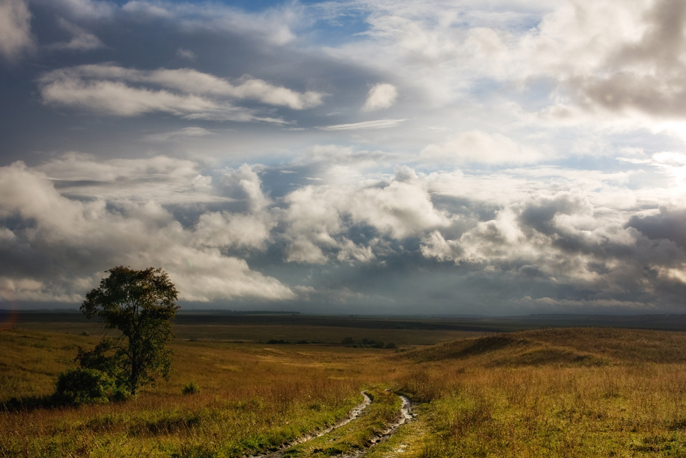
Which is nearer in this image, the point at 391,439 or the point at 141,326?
the point at 391,439

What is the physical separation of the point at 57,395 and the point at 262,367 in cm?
3277

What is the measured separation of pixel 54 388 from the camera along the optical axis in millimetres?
31344

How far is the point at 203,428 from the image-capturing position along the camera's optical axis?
17.4 meters

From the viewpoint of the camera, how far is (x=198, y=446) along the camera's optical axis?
563 inches

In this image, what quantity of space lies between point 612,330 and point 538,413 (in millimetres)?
44605

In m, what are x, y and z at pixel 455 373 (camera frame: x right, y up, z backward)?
(10.59, -13.51, -38.91)

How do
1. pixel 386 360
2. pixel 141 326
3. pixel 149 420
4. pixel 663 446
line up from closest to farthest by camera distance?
pixel 663 446, pixel 149 420, pixel 141 326, pixel 386 360

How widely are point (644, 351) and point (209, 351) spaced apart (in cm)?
6345

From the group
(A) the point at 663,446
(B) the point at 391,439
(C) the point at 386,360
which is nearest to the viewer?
(A) the point at 663,446

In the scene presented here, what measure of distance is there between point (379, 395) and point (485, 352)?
32.9 metres

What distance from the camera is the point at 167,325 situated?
33.2 meters

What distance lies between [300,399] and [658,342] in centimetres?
4017

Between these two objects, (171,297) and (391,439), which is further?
(171,297)

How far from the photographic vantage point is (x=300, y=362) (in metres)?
70.9

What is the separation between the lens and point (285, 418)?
61.3 feet

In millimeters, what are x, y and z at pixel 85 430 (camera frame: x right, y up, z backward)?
(-10463, -8164, -16844)

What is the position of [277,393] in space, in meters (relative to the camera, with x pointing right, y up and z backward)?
(-3.96, -9.89, -24.89)

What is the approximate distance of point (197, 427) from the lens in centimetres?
1784

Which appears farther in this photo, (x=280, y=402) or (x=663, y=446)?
(x=280, y=402)

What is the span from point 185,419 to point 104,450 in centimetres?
609

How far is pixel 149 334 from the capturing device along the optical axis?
32.2 m

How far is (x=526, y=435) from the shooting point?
47.8 feet
